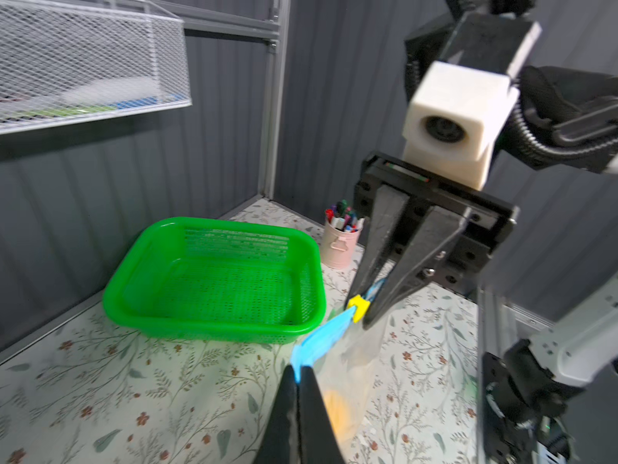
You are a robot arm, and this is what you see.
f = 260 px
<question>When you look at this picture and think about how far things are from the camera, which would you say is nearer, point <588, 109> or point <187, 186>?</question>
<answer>point <588, 109></answer>
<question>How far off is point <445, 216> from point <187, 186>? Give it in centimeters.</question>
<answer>61.9 centimeters</answer>
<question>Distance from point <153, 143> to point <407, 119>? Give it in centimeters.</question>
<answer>55.1 centimeters</answer>
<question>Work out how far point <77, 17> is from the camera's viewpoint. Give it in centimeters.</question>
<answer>27.7 centimeters</answer>
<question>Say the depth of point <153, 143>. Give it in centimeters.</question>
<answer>51.4 centimeters</answer>
